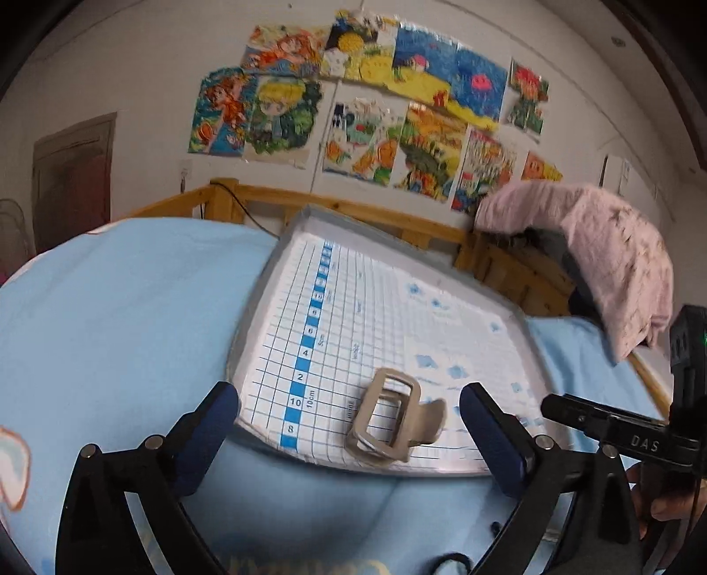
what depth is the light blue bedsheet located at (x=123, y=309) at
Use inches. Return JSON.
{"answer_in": 5.9}
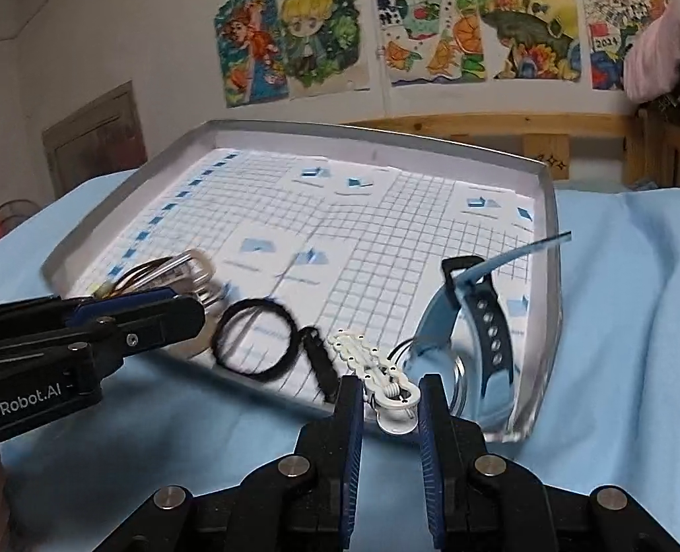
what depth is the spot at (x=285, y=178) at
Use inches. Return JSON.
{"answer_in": 13.8}
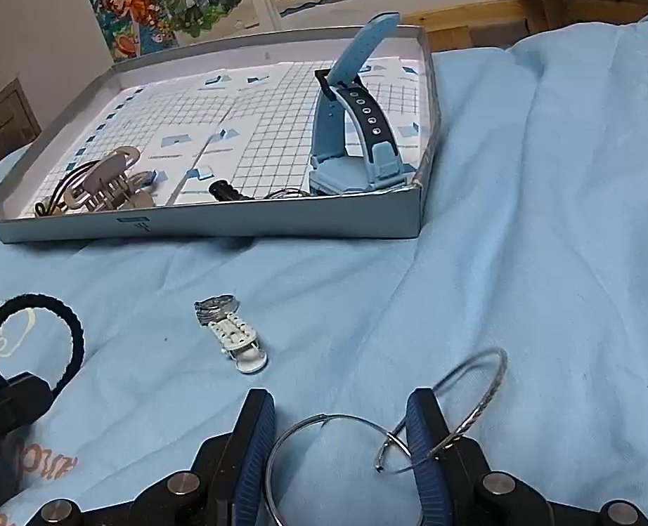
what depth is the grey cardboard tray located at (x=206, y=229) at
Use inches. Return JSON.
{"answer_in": 9.3}
